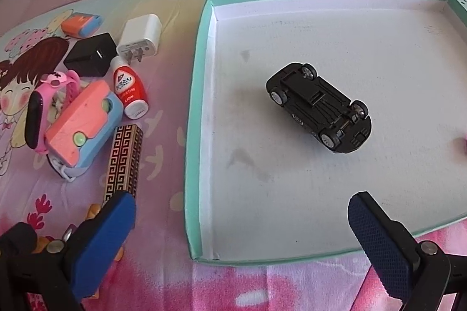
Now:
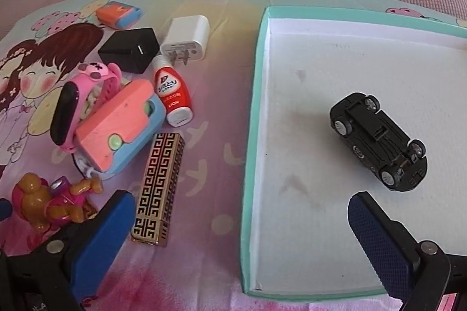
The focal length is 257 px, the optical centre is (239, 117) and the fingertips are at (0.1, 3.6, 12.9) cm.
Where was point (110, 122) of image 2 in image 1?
[73, 122]
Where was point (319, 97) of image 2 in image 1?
[263, 72]
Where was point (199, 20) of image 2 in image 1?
[149, 18]
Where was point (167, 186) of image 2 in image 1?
[127, 172]
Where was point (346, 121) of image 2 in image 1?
[281, 91]
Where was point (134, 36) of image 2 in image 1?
[93, 42]
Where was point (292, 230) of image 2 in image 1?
[242, 201]
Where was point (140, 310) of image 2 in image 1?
[117, 290]
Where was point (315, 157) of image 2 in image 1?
[260, 129]
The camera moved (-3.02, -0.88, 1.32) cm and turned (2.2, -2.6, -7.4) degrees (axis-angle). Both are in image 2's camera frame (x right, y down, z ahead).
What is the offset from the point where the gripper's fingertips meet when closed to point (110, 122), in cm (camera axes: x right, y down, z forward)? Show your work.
Same point in image 1: (73, 122)
Lens distortion: too large to triangulate
Depth ≈ 15.1 cm
Right of the camera ≈ -8.4 cm
Down from the camera ≈ 0.3 cm
Offset = (right, down, depth) - fingertips = (-8.4, 0.3, 15.1) - (0.1, 3.6, 12.9) = (-8.5, -3.3, 2.2) cm
Between the fingers? no
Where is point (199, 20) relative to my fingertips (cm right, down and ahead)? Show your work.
Same point in image 1: (149, 18)
Lens distortion: too large to triangulate
Depth ≈ 24.1 cm
Right of the camera ≈ -4.0 cm
Down from the camera ≈ -9.7 cm
Offset = (right, down, depth) - fingertips = (-4.0, -9.7, 24.1) - (0.1, 3.6, 12.9) = (-4.1, -13.3, 11.2) cm
Between the fingers? no
